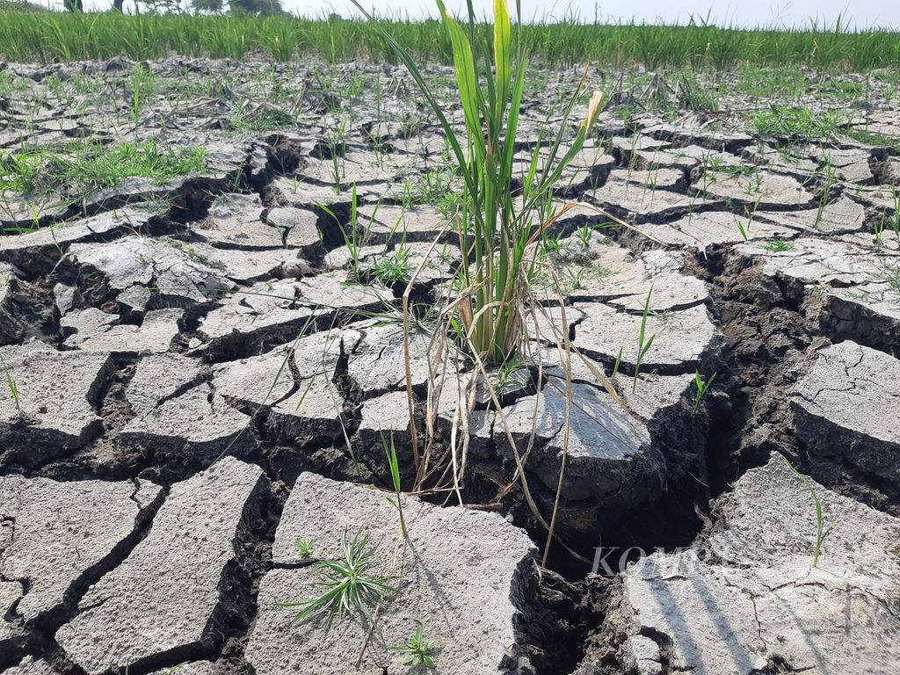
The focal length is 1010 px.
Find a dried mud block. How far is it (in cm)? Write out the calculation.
Pixel: (119, 333)
Endpoints: (63, 331), (179, 331)
Apparent size = 179 - 63 = 116 px
Actual size ≈ 14.5 cm
Depth = focal length * actual size / apparent size = 1010 * 14.5 / 116 = 126.2 cm
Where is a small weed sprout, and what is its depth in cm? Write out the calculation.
Pixel: (344, 586)
Endpoints: (294, 624), (372, 562)
Apparent size = sqrt((372 - 294)^2 + (624 - 562)^2) = 100 px
Actual size ≈ 9.1 cm
Depth = focal length * actual size / apparent size = 1010 * 9.1 / 100 = 91.9 cm
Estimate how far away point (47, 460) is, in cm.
107.1
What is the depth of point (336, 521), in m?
0.999
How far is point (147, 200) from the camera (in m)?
1.540
